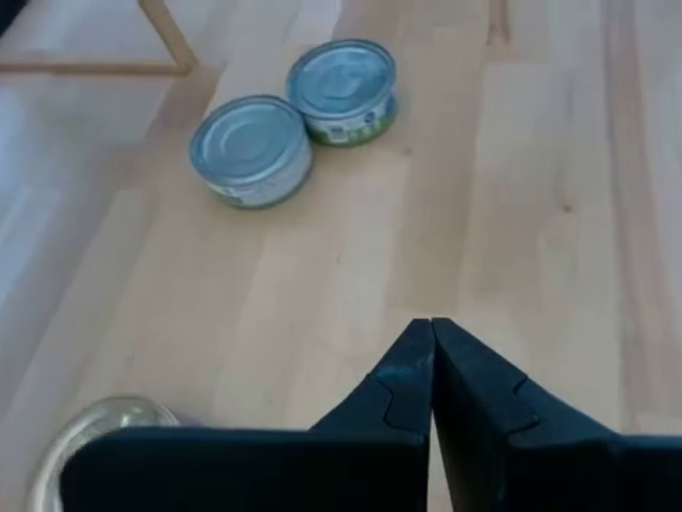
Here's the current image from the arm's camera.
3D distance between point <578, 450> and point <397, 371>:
1.5 in.
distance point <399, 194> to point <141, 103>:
10.4 in.
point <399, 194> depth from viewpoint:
13.0 in.
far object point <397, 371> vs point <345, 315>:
Point <345, 315>.
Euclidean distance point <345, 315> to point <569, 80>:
10.0 in.
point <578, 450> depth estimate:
1.5 in.
